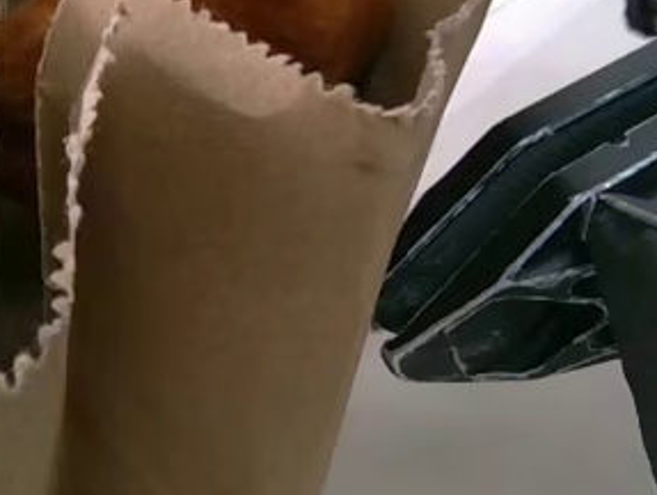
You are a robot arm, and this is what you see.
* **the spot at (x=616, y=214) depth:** 10.0 cm
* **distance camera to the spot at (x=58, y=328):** 5.8 cm
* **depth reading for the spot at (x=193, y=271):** 7.1 cm
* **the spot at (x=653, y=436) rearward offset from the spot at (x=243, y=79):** 2.9 cm
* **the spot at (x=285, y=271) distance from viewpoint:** 7.2 cm
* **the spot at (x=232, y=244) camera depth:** 7.0 cm
